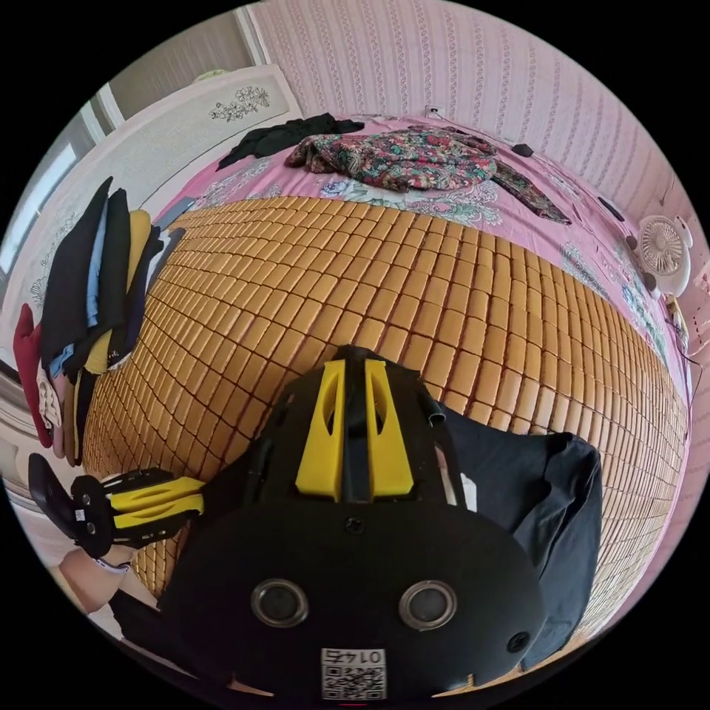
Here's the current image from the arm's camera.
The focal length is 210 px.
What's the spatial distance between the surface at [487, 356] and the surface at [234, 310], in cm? Looks like 27 cm.
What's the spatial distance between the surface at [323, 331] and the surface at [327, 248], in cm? Looks like 12 cm.
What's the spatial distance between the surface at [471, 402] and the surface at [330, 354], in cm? Looks like 13 cm.
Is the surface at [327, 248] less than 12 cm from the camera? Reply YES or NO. NO.
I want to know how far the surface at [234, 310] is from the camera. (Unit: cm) The depth is 22 cm.
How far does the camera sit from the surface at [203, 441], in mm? I'd say 172 mm.
